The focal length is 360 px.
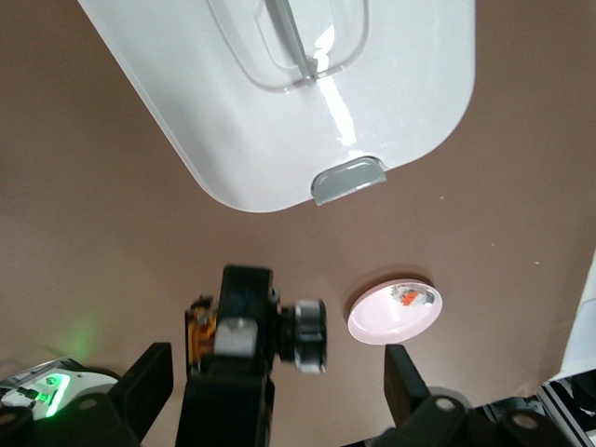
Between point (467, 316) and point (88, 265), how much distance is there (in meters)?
0.707

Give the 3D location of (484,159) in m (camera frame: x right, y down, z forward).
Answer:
(0.260, -0.096, 0.507)

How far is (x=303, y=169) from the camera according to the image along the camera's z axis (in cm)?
30.0

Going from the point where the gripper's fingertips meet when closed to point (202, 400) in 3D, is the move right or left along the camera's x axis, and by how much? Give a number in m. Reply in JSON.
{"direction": "left", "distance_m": 0.034}

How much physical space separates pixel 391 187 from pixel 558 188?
28.0cm

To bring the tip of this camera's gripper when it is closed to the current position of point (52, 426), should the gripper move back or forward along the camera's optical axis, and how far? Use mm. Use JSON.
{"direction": "back", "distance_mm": 63}

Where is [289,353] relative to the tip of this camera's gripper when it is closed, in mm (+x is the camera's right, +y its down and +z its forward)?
(3, 11, 46)

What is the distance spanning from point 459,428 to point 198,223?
0.451 meters

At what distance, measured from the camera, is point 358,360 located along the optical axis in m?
0.793

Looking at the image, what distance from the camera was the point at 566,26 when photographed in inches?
16.11

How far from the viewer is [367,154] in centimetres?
29.9

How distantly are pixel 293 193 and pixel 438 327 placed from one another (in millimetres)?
586

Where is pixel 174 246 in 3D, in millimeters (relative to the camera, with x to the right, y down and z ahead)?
(-183, 27, 523)

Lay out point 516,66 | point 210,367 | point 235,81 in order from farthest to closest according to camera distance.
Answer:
point 516,66, point 235,81, point 210,367

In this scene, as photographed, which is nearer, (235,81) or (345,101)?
(235,81)

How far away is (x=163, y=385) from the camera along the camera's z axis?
0.468ft

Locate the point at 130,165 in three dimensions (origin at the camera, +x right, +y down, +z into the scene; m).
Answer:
(-0.206, -0.075, 0.436)

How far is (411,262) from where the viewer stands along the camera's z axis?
24.32 inches

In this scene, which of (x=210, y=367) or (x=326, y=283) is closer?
(x=210, y=367)

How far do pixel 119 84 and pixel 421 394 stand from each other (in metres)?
0.404

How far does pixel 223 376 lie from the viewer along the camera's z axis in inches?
6.71

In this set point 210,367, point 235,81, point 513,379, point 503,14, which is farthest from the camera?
point 513,379

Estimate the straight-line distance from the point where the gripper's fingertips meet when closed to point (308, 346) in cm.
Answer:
4.8

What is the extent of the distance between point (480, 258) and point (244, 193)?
0.502 m

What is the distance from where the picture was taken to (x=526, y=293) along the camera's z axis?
0.729 metres

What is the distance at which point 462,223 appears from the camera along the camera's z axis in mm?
578

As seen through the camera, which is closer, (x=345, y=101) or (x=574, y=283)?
(x=345, y=101)
